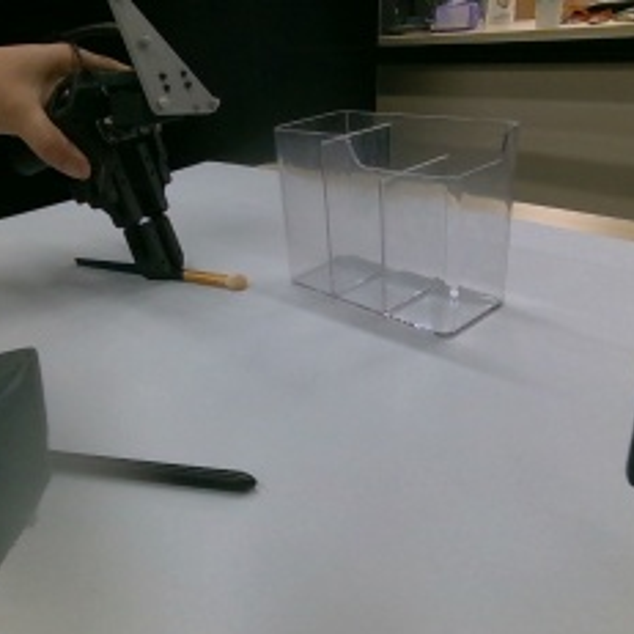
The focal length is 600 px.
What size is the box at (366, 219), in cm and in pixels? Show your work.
Real size ≈ 12.9 cm
Opposite edges: (287, 215), (509, 228)
Size in the image = √((509 - 287)² + (228 - 215)²) = 222 px
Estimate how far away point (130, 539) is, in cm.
21.2
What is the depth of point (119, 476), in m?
0.242
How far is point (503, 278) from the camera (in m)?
0.333
